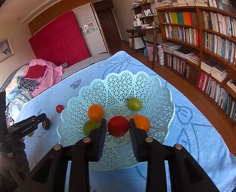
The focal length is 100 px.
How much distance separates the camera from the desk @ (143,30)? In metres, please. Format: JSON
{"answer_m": 1.40}
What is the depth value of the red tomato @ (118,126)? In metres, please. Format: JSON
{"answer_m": 0.11}
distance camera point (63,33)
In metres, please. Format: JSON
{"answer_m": 2.15}
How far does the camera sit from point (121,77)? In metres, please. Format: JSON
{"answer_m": 0.24}
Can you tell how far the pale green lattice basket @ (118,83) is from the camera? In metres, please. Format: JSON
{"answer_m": 0.24}
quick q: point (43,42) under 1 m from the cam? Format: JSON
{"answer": false}
